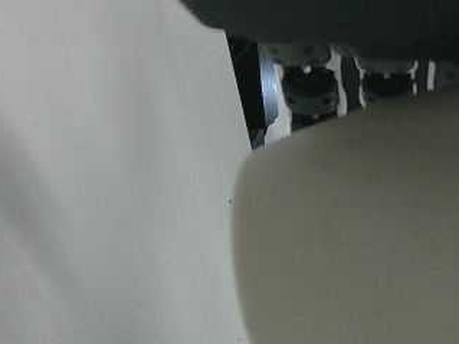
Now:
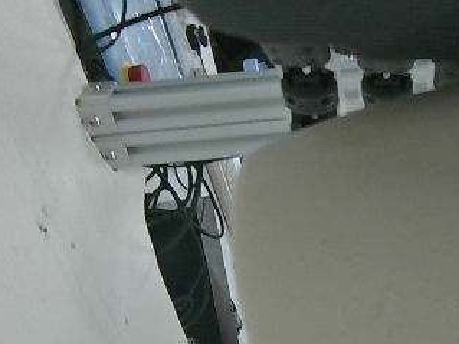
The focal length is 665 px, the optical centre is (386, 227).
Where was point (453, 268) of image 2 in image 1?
moved
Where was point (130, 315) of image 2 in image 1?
out of view
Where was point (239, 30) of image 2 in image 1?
on the gripper
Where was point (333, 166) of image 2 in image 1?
moved
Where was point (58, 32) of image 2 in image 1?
out of view
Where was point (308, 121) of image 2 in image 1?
on the gripper
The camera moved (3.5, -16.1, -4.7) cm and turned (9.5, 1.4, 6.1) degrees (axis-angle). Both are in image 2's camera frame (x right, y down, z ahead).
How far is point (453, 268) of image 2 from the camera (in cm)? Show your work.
Same point in image 1: it moved, so can't triangulate
Depth by eye ≈ 10.8 cm
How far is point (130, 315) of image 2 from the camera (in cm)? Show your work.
Same point in image 1: out of view, so can't triangulate
Depth by eye ≈ 58.5 cm
